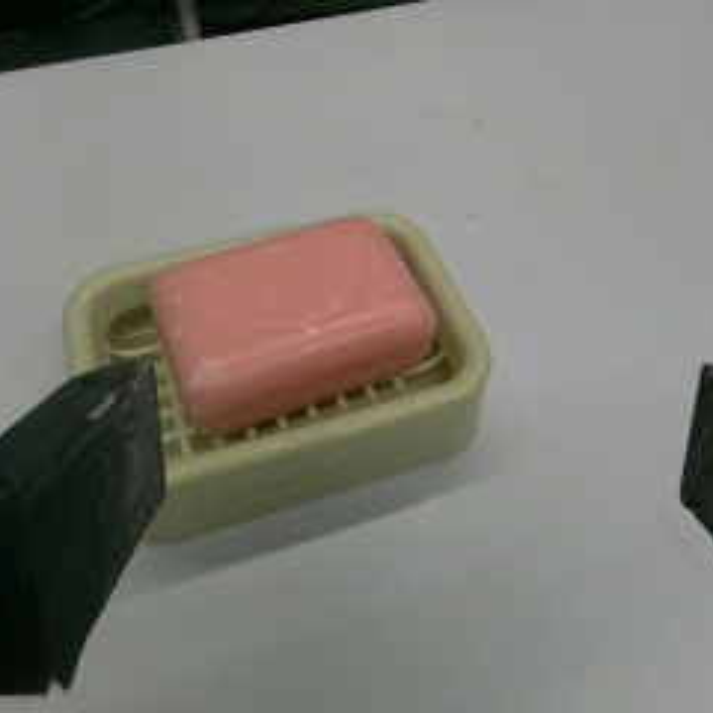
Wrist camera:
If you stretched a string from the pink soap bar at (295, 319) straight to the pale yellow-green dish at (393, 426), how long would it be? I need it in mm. 41 millimetres
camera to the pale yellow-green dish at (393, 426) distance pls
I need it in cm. 18.4 centimetres
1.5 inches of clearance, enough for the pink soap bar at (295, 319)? no
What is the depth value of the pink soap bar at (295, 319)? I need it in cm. 18.3 centimetres
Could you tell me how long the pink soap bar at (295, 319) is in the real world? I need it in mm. 74 millimetres
